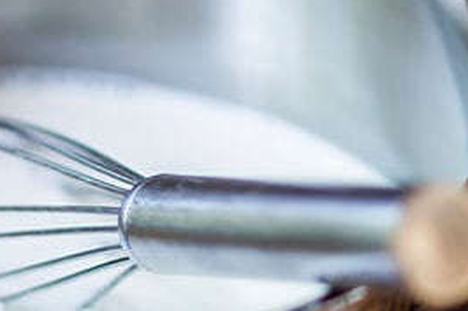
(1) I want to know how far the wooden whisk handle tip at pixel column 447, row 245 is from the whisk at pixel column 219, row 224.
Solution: 64 millimetres or so.
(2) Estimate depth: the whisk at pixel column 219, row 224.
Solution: About 564 millimetres from the camera.
